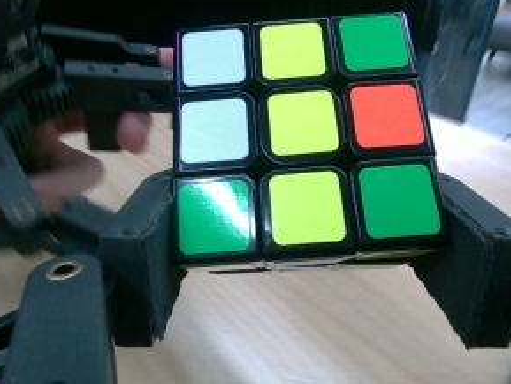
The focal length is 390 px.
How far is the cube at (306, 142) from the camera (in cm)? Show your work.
Real span ≈ 5.8 cm
Edge pixels: (176, 151), (430, 135)
Span in the image = √((430 - 176)² + (151 - 135)²) = 255 px
Depth = focal length · real span / span in the image = 390 · 5.8 / 255 = 8.9 cm
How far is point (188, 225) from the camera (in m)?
0.083
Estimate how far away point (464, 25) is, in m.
1.576
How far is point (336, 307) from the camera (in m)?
0.234
